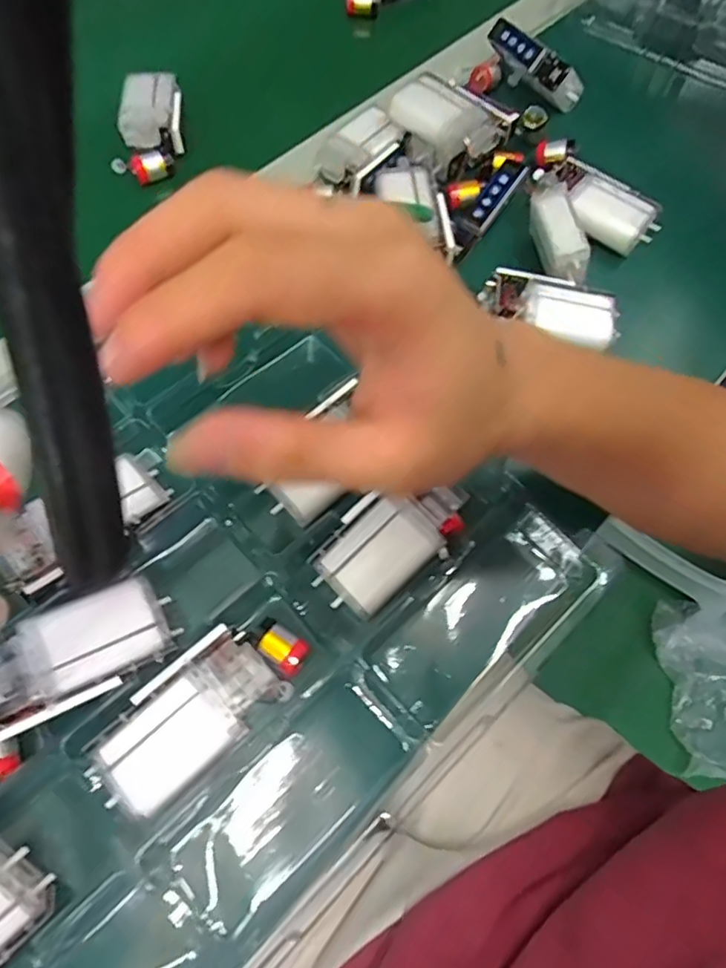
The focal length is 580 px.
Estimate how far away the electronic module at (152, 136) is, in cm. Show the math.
Edges: (158, 72), (144, 186)
Physical size ≈ 8.4 cm
Size in pixels = √((158 - 144)² + (186 - 72)²) = 115 px
Distance from the camera = focal length × physical size / size in pixels = 580 × 8.4 / 115 = 42.4 cm
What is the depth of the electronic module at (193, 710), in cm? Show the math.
Edges: (108, 789), (259, 653)
Physical size ≈ 9.2 cm
Size in pixels = √((259 - 108)² + (789 - 653)²) = 203 px
Distance from the camera = focal length × physical size / size in pixels = 580 × 9.2 / 203 = 26.3 cm
